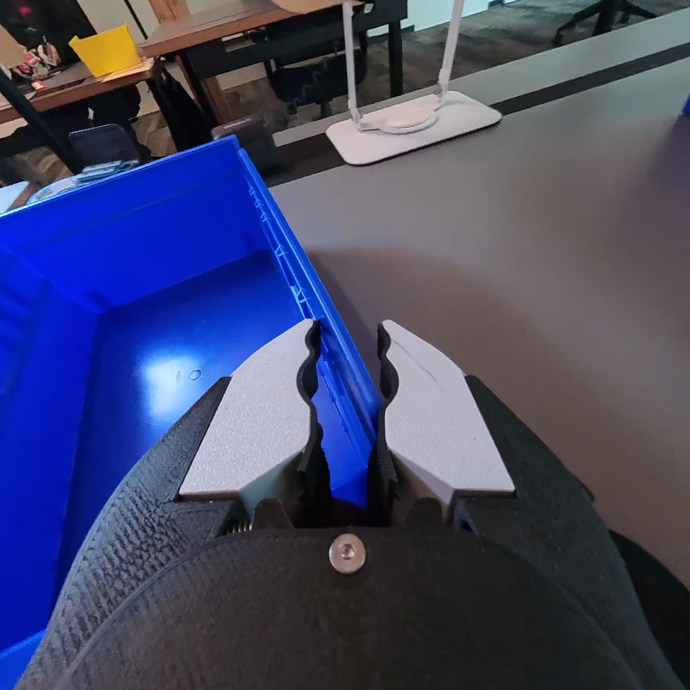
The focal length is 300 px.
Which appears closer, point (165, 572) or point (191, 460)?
point (165, 572)

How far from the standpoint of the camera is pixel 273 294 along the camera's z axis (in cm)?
28.0

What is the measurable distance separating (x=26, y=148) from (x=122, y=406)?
1.848m

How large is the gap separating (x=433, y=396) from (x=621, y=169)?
1.271 feet

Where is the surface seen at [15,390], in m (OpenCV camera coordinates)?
(-0.213, 0.029, 0.200)

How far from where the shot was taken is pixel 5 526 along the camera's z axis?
160 millimetres

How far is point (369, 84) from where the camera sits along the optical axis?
278.9 cm

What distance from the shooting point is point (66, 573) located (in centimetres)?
17.1

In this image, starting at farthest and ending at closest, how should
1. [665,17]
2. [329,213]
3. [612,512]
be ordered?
1. [665,17]
2. [329,213]
3. [612,512]

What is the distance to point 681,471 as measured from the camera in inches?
5.92

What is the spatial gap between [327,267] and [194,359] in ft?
0.479

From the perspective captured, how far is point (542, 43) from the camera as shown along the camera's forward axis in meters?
2.556

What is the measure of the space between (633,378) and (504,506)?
7.52 inches

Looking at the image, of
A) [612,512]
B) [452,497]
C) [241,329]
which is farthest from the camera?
[241,329]

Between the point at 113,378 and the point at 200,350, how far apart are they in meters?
0.073

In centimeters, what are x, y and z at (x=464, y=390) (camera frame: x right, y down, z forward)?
(3.5, 1.3, 8.7)

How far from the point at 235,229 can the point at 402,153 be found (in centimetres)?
25.7

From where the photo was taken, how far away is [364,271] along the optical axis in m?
0.281

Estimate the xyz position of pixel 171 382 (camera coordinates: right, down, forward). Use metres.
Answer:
(-0.136, 0.029, 0.240)

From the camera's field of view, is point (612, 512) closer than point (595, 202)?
Yes

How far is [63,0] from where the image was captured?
162.1 cm

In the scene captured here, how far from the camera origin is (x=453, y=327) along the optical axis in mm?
227

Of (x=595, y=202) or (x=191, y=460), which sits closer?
(x=191, y=460)
